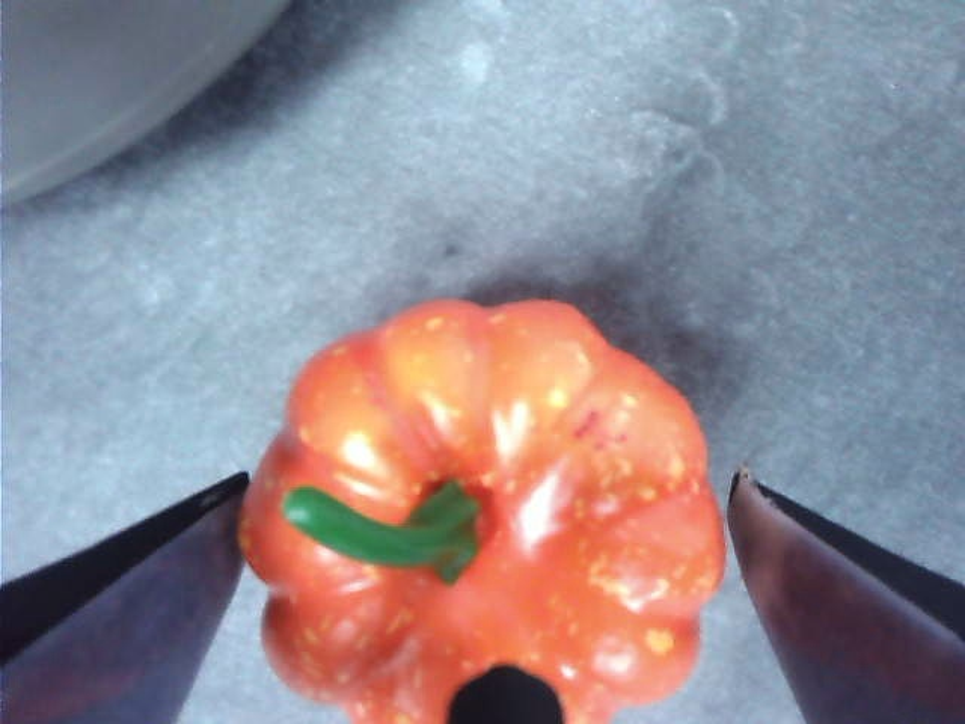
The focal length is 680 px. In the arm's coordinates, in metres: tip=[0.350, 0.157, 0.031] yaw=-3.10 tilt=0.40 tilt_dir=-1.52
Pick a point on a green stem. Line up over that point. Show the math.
Green stem: at (383, 531)
Spot straight below the gripper: (493, 491)
Offset right in the image ≈ -0.014 m
Offset up in the image ≈ 0.003 m
Image right, in the arm's axes = (cos(yaw), sin(yaw)) = (cos(-3.10), sin(-3.10)) = (-0.999, -0.042)
Image up, in the arm's axes = (-sin(yaw), cos(yaw)) = (0.042, -0.999)
Move = offset right * image right + offset up * image up = -0.014 * (-0.999, -0.042) + 0.003 * (0.042, -0.999) = (0.014, -0.002) m
Target = tip + move = (0.350, 0.157) + (0.014, -0.002) = (0.364, 0.155) m
Distance to move = sqrt(0.014^2 + (-0.002)^2) = 0.014 m
Lined up already (within 0.02 m)? 0.014 < 0.02, so yes
